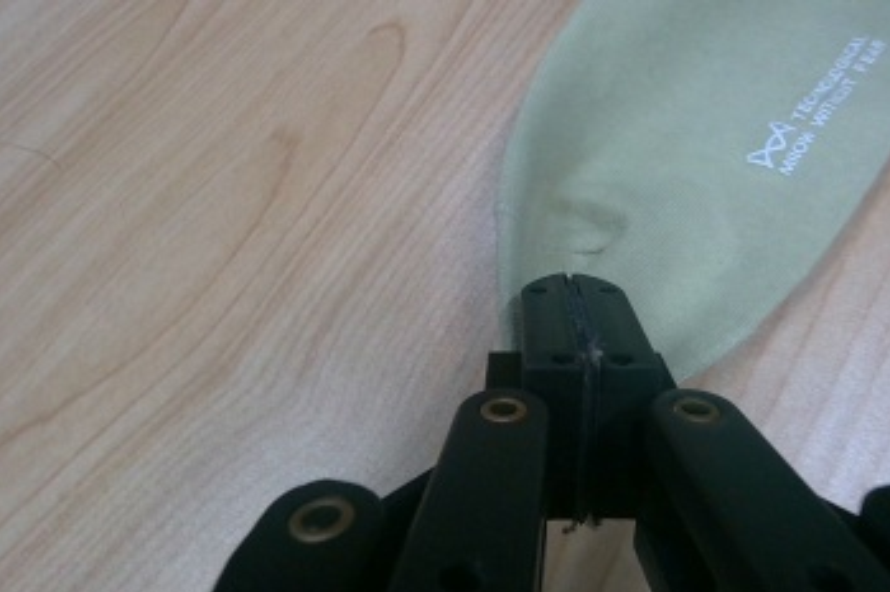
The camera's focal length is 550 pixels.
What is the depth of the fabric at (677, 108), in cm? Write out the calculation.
True span ~ 7.4 cm
Edge pixels: (562, 36), (848, 216)
Apparent span = sqrt((848 - 562)**2 + (216 - 36)**2) = 338 px
Depth = focal length * true span / apparent span = 550 * 7.4 / 338 = 12.0 cm
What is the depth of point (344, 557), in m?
0.053
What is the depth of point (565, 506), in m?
0.080
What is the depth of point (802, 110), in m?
0.111
